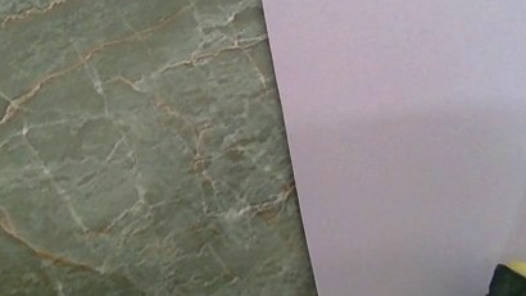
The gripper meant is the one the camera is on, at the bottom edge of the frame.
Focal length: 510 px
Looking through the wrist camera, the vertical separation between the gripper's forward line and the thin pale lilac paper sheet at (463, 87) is 3.2 cm up.
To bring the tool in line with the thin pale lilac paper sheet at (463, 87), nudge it right.
